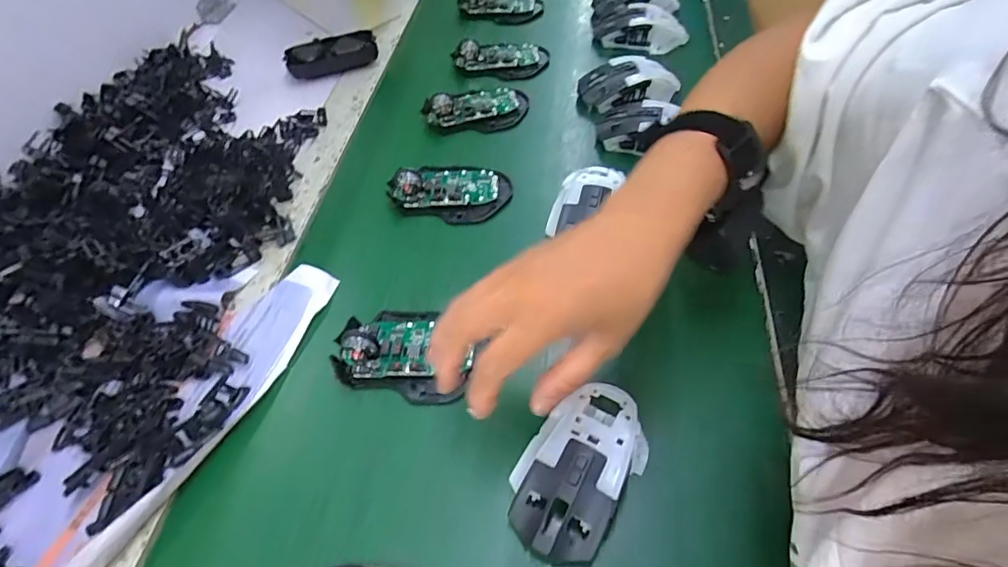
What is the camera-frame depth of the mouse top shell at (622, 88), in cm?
55.6
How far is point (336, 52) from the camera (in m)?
0.60
